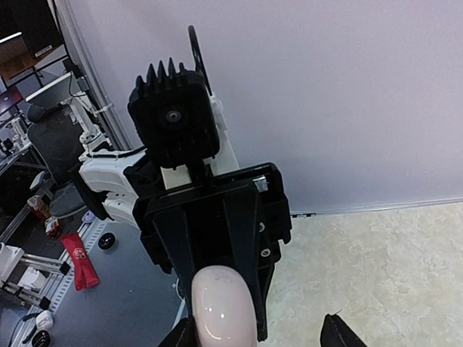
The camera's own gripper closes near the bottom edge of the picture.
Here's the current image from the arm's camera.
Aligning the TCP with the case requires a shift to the left.
